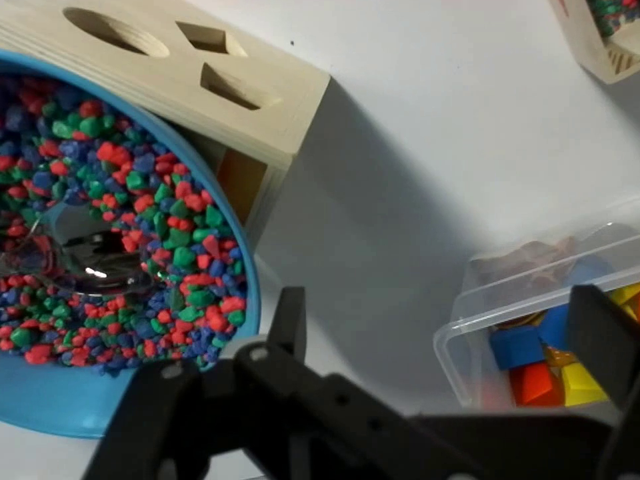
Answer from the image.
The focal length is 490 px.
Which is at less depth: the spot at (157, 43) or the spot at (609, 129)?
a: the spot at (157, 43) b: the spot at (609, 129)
a
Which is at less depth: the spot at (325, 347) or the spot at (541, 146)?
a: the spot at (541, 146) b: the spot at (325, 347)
a
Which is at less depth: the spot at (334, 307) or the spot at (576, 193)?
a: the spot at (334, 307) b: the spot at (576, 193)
b
